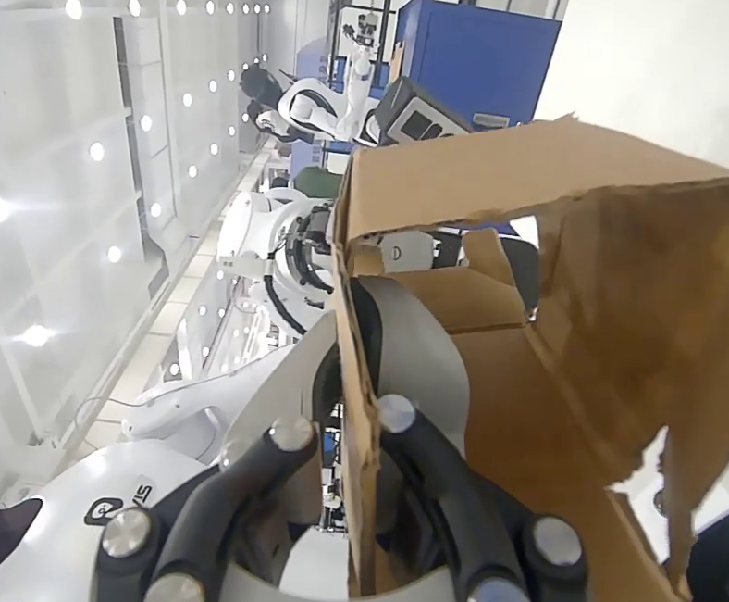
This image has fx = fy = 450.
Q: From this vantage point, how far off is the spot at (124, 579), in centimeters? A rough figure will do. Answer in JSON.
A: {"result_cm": 6}
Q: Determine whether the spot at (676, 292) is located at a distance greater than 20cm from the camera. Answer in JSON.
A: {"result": false}
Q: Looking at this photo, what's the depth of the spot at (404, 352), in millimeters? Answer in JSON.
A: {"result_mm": 102}
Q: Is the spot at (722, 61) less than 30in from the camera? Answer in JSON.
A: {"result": true}
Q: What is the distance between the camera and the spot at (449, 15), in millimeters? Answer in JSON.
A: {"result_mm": 1128}
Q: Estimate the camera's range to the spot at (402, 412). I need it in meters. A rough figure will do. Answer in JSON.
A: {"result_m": 0.09}
